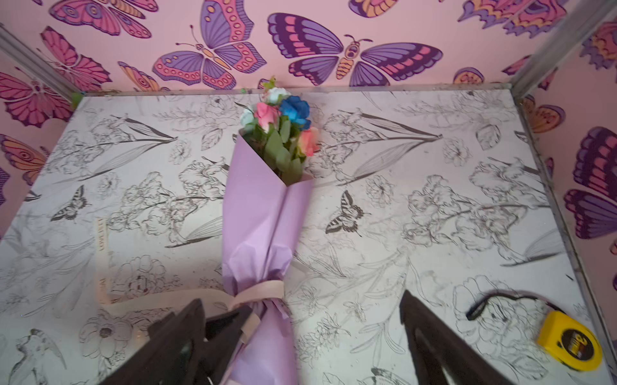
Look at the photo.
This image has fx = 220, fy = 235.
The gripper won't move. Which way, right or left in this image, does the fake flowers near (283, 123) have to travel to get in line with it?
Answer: right
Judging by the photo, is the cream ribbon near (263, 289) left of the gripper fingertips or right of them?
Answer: left
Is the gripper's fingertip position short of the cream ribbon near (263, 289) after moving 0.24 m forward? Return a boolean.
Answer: false
